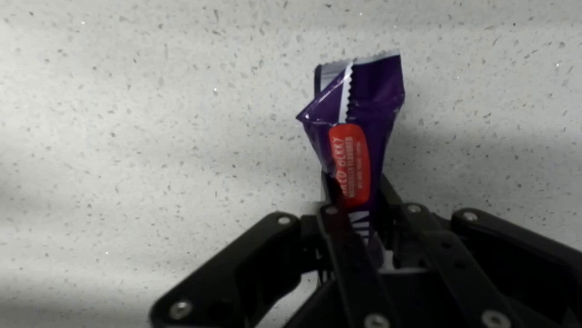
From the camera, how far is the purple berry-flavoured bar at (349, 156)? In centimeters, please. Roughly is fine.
About 14 centimetres.
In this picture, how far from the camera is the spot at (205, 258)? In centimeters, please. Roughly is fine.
About 24 centimetres.
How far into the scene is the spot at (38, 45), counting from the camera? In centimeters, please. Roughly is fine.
About 18 centimetres.
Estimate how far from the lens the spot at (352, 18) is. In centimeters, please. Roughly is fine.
About 17 centimetres.
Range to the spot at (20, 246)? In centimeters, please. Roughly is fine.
About 24 centimetres.
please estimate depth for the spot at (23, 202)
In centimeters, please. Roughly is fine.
About 22 centimetres.
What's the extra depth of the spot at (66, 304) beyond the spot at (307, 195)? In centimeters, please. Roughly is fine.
About 4 centimetres.
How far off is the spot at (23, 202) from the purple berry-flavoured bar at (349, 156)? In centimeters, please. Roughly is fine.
About 22 centimetres.
